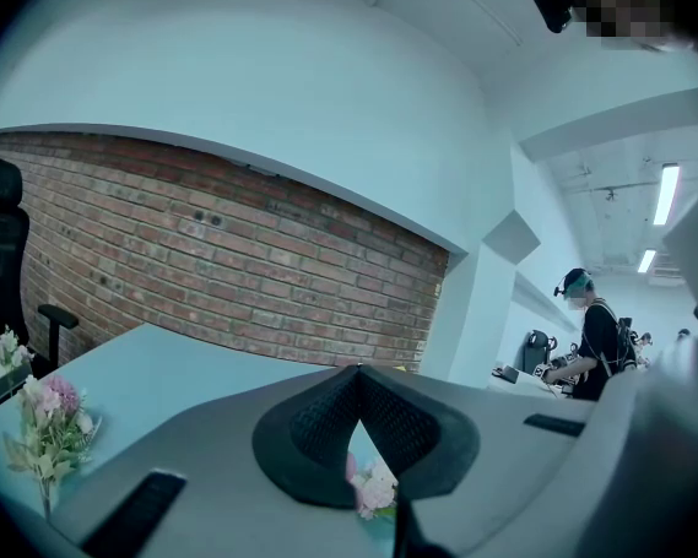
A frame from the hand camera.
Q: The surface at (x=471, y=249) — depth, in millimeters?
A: 788 mm, roughly.
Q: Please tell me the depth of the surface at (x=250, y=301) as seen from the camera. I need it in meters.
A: Looks like 0.627 m.
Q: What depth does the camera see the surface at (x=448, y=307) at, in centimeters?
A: That's 84.7 cm.
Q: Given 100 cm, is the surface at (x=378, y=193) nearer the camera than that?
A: Yes
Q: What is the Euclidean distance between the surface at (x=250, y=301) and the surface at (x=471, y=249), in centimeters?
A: Around 98.5 cm, point to point.
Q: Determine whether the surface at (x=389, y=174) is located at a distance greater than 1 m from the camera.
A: No
